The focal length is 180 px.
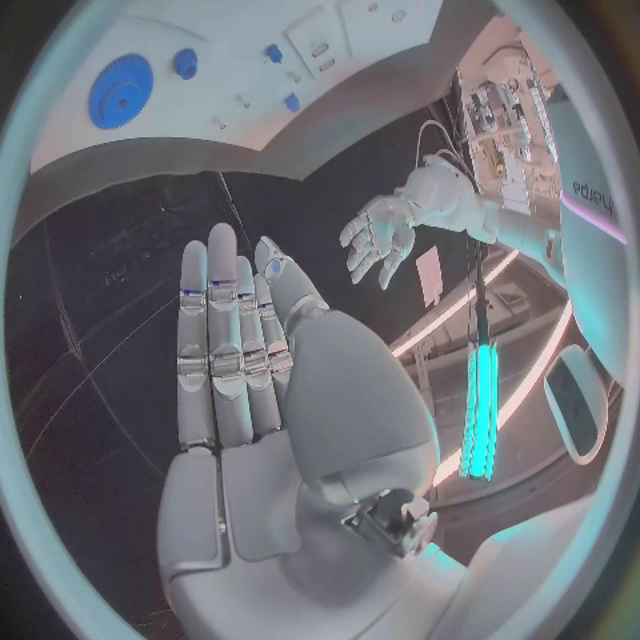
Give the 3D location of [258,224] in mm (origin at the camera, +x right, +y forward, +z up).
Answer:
(-291, 878, 404)

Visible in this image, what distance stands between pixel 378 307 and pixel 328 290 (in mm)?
340

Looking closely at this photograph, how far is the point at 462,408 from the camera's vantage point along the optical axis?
6.418ft

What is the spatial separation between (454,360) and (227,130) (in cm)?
335.8

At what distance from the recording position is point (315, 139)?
16.00 inches

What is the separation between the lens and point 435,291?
1127 mm

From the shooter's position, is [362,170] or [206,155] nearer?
[206,155]

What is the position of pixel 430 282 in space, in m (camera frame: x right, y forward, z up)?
(0.825, 1.097, 0.212)

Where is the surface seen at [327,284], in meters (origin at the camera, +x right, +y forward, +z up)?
(0.082, 1.002, 0.158)

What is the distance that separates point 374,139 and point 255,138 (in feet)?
2.135

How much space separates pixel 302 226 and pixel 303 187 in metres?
0.162

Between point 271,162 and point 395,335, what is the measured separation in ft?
3.708

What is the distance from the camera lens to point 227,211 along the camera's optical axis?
83.3cm

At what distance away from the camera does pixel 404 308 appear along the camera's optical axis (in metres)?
1.130

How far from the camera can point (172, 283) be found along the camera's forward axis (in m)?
0.571

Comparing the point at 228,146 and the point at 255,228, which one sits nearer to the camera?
the point at 228,146

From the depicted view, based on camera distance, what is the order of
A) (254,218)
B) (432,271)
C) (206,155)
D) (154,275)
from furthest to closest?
(432,271), (254,218), (154,275), (206,155)

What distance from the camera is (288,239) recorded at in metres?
0.910

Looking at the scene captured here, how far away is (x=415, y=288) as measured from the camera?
1.091 metres

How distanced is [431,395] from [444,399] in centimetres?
27.9

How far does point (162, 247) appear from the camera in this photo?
0.544m

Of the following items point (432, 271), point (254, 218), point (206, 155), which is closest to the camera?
point (206, 155)
